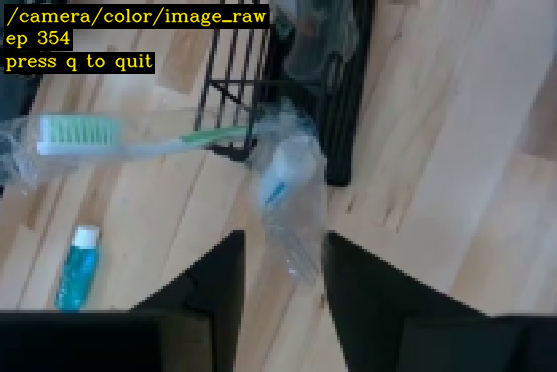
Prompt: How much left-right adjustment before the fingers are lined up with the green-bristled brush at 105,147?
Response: 6.8 centimeters to the left

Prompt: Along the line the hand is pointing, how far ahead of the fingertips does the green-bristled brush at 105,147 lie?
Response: 3.2 centimeters

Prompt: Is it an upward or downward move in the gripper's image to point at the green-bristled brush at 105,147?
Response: up

